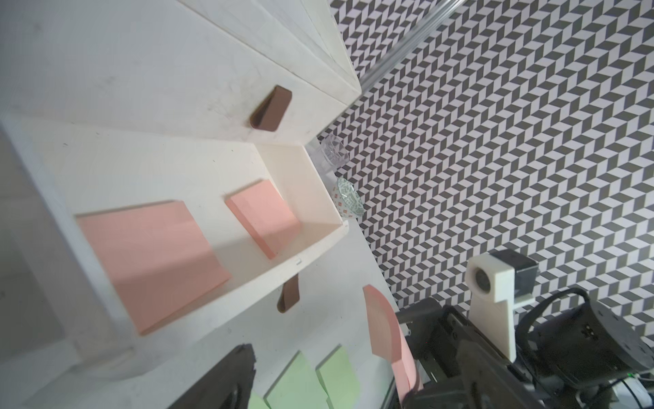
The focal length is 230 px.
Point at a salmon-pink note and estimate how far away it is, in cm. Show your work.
Location: (151, 246)
Edge pixels: (124, 209), (185, 305)
Apparent span = √((185 - 124)² + (305 - 209)²) = 114 px
Real span ≈ 8.0 cm
Depth = focal length × real span / apparent span = 230 × 8.0 / 114 = 16.1 cm
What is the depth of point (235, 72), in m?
0.144
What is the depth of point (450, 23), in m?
0.660
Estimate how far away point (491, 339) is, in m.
0.214
